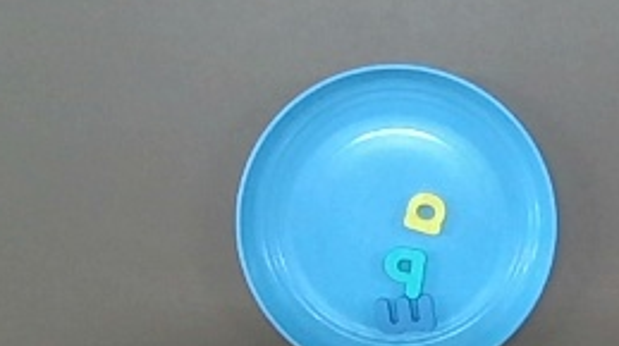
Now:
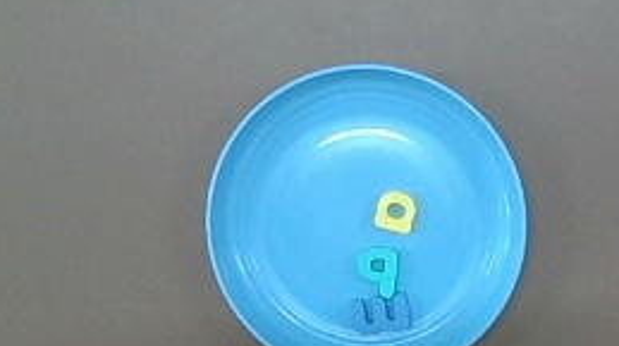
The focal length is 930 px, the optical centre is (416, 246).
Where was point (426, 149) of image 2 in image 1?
[458, 151]
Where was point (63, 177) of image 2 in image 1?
[93, 163]
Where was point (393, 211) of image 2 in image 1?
[422, 212]
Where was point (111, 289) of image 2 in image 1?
[135, 277]
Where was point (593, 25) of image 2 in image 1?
out of view
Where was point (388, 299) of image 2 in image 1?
[413, 300]
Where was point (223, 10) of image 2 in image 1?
[262, 3]
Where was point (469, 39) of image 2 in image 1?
[507, 44]
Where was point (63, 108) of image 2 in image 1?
[96, 94]
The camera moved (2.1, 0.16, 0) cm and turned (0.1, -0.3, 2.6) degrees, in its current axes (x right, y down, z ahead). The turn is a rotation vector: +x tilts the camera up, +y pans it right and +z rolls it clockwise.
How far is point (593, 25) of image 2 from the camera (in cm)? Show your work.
In image 1: out of view, so can't triangulate
Estimated depth ≈ 57.5 cm
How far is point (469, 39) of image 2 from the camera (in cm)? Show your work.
In image 1: (507, 44)
Lens distortion: small
Without the rotation = (507, 44) rotated by (-0.1, 0.3, -2.6) degrees = (503, 42)
Shift in x = 503 − 469 = 34 px
Pixels from centre = 503 − 416 = 87 px
Depth = (focal length × move right − pixels from centre × move ahead) ÷ shift = (930 × 2.1 − 87 × 0) ÷ 34 = (1953 − 0) ÷ 34 = 1953 ÷ 34 = 57.4 cm
